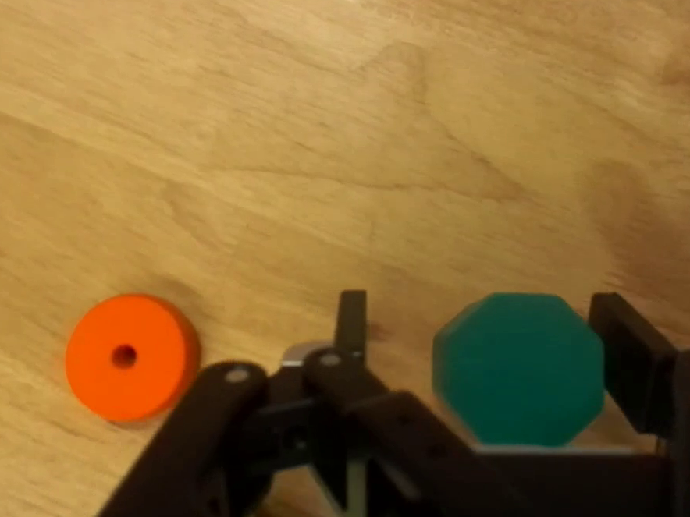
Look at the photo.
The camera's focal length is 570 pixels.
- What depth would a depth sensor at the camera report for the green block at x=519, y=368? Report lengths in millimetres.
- 131 mm
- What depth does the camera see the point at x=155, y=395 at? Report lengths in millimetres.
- 166 mm
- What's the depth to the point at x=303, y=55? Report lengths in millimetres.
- 189 mm
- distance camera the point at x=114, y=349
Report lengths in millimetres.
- 169 mm
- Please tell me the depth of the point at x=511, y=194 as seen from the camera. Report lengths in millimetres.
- 177 mm
